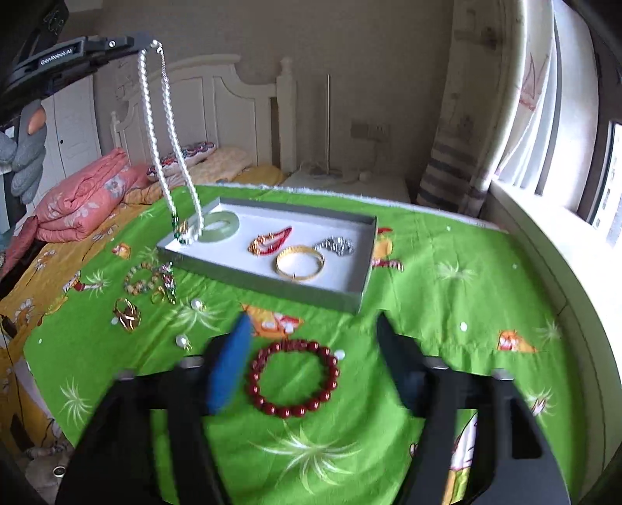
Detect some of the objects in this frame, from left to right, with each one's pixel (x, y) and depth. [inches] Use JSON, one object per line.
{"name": "gold ring", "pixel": [129, 318], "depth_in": 8.4}
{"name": "colorful bead bracelet", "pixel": [141, 286], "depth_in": 10.2}
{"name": "gold ring", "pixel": [159, 295], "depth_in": 10.3}
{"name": "green jade bangle", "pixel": [231, 221], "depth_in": 14.4}
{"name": "red bracelet", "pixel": [258, 247], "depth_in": 13.2}
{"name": "gold bangle", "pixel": [297, 249], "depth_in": 12.7}
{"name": "gray tray", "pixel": [341, 285], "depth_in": 11.0}

